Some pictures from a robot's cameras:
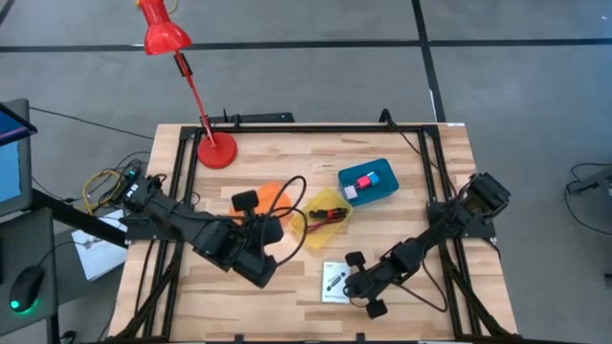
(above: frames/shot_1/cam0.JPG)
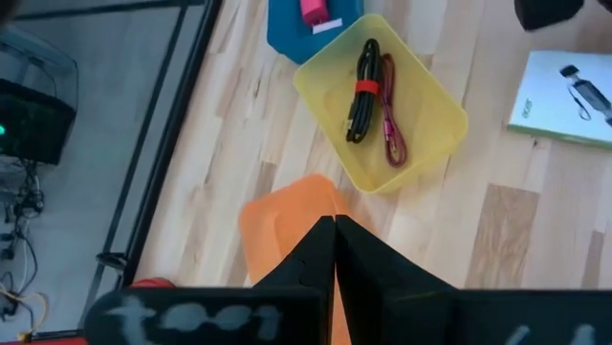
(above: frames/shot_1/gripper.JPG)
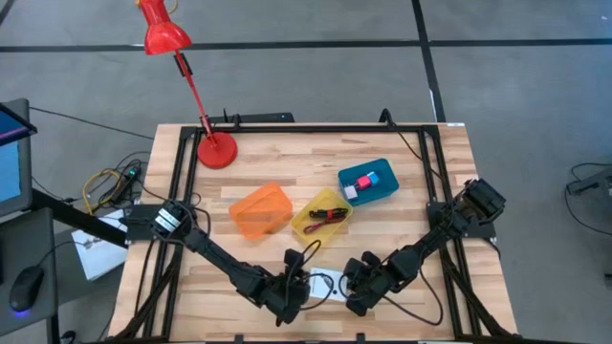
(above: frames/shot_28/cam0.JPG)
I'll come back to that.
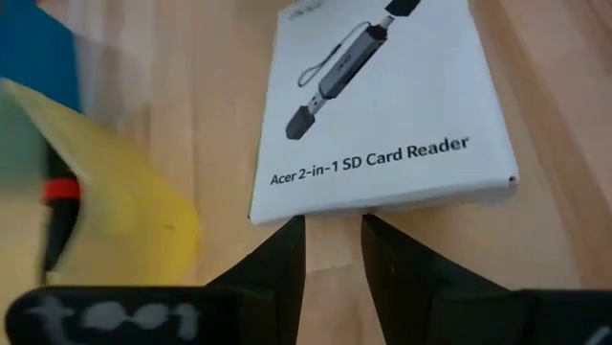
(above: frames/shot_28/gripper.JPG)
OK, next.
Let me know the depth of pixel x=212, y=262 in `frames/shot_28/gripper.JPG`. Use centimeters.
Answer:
17.1
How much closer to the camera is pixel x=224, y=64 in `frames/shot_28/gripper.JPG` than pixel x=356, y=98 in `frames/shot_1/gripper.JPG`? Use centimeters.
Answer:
17.9
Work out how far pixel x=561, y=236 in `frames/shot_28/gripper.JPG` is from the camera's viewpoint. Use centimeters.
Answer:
9.9
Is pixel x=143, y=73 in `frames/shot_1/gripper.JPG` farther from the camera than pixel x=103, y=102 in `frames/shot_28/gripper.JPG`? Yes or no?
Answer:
Yes
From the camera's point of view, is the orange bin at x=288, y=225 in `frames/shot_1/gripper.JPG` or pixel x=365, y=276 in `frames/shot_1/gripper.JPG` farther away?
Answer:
orange bin at x=288, y=225 in `frames/shot_1/gripper.JPG`
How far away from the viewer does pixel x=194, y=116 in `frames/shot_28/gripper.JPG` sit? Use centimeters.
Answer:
21.1
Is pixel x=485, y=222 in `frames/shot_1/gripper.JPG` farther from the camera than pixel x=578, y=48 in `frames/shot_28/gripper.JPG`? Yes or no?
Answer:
Yes
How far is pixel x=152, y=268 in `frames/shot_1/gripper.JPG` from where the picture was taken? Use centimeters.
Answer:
51.9
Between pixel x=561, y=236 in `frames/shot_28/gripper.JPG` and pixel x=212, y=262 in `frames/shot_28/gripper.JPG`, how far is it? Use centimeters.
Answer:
15.5
